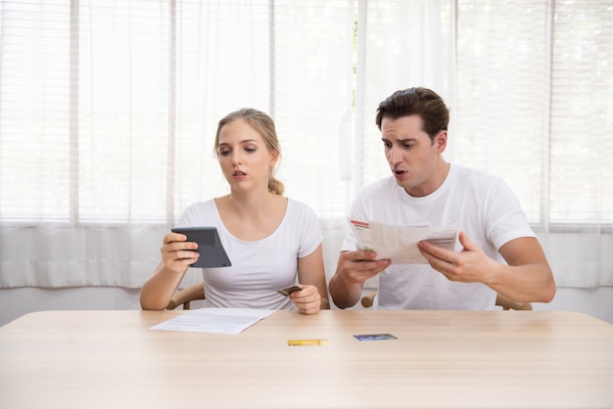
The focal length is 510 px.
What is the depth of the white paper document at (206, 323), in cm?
152.0
